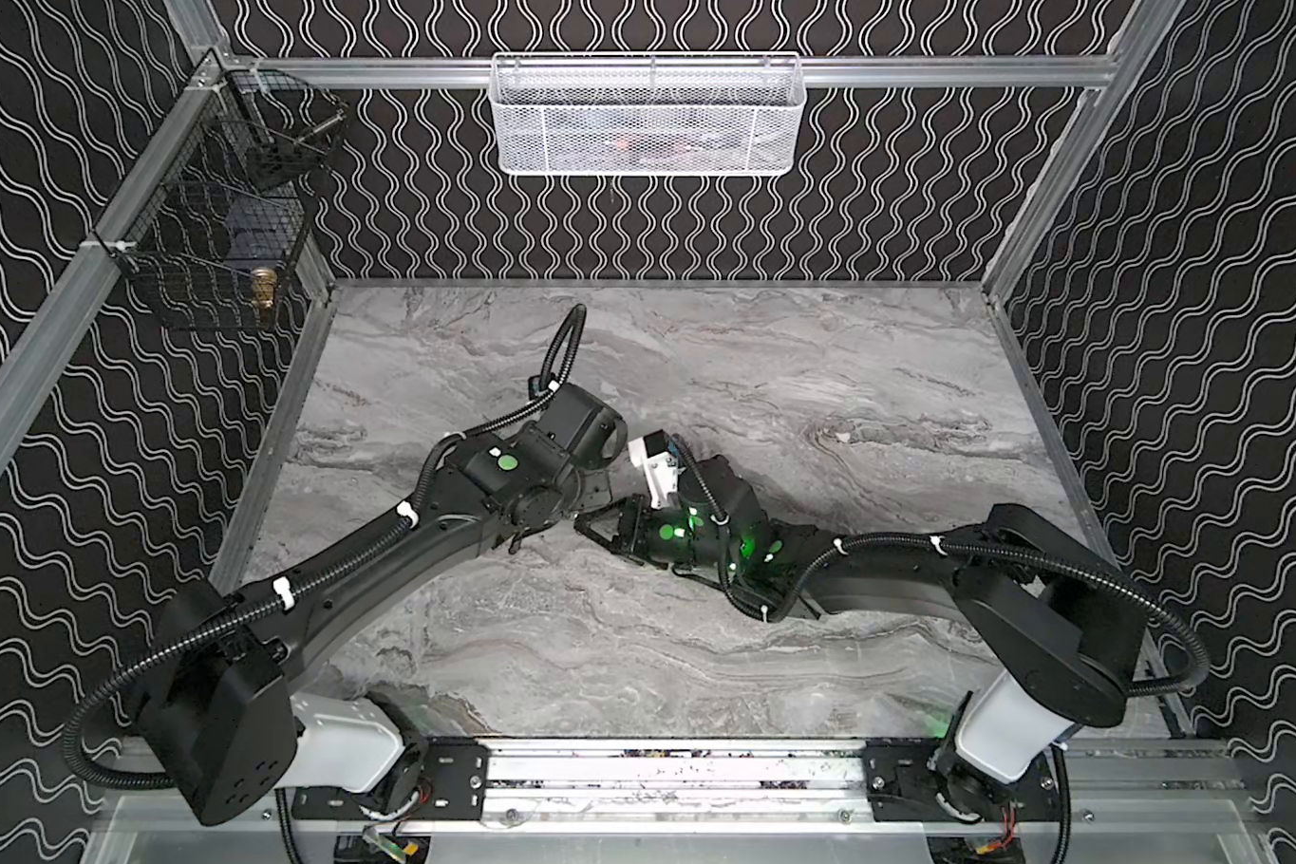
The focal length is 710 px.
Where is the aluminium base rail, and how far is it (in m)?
(681, 779), 0.769 m
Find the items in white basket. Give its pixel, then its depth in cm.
(641, 151), 90.8 cm
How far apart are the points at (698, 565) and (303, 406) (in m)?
0.679
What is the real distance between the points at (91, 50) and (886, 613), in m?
0.936
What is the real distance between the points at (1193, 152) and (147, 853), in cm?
138.9
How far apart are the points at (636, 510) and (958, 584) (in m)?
0.322
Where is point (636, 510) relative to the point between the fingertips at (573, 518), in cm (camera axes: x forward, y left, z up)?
-8.3, -7.0, 2.7
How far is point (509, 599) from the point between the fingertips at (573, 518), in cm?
16.0
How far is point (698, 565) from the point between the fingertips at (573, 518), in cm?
16.4
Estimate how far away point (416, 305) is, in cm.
119.3
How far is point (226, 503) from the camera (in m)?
0.985
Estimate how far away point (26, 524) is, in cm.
64.2
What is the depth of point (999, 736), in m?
0.596
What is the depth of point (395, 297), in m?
1.208
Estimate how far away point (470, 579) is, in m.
0.902
